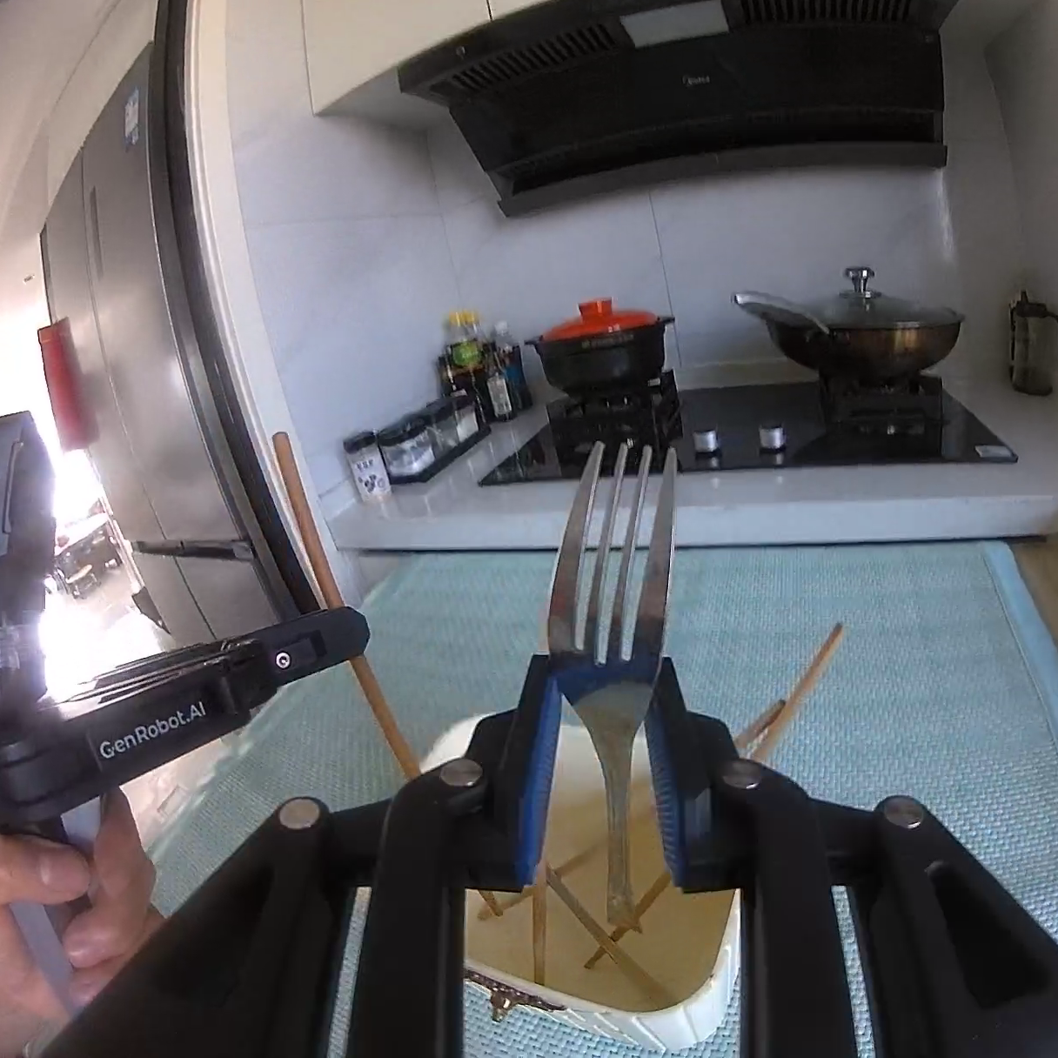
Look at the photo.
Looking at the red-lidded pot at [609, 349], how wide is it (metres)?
Best guess: 0.200 metres.
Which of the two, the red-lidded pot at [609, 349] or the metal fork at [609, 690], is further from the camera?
My answer is the red-lidded pot.
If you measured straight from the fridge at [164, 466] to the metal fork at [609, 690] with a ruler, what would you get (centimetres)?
It comes to 113.8 centimetres.
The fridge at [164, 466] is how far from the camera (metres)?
It's 0.815 metres away.
